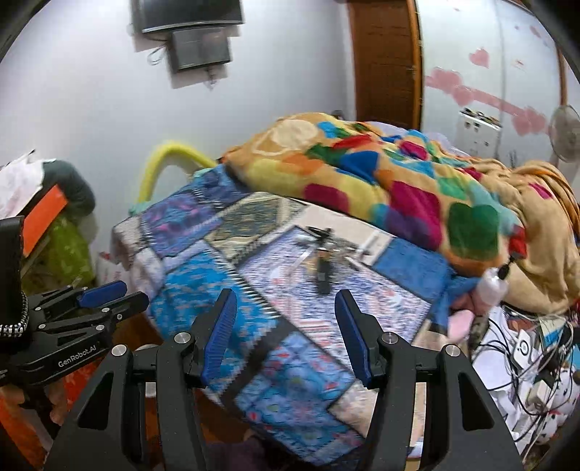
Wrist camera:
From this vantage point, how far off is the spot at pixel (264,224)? 20.6 in
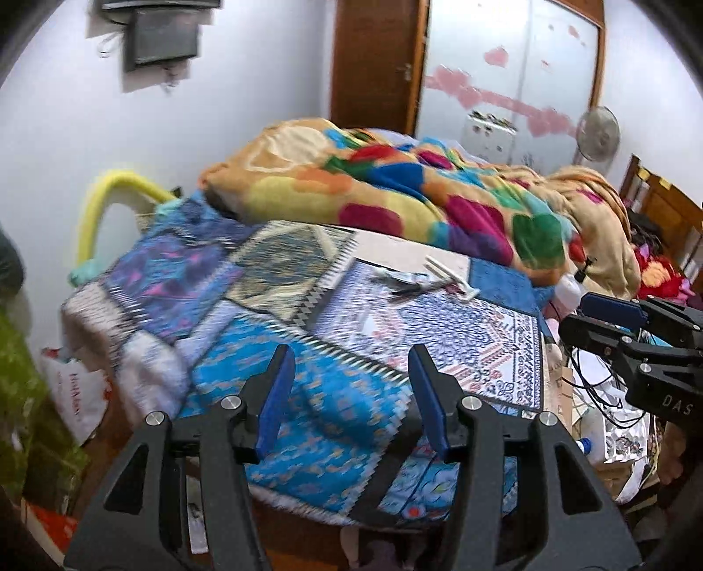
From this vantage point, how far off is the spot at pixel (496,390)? 11.1 in
